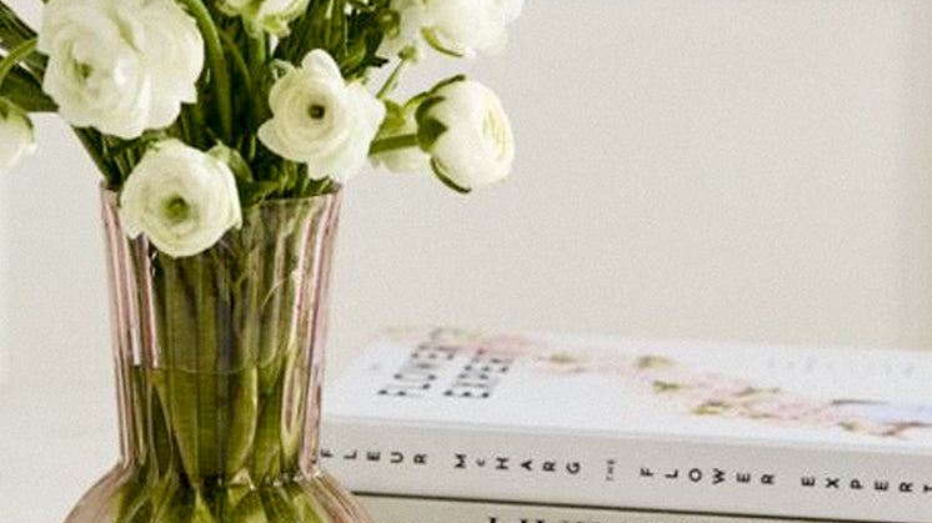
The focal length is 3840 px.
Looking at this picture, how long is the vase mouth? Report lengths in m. 0.08 m
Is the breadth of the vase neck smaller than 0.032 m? no
